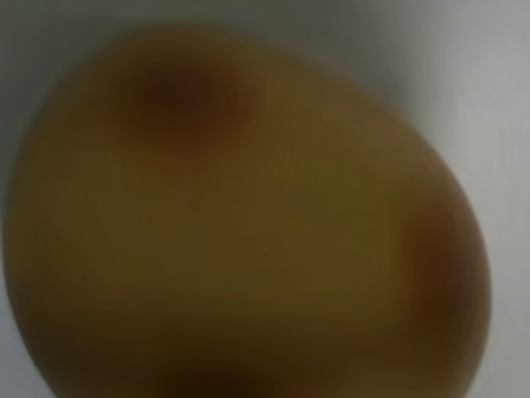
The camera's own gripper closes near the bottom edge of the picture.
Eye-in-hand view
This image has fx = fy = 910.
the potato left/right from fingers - left 0.5 centimetres
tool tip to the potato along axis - 0.5 centimetres
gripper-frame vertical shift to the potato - up 1.5 centimetres
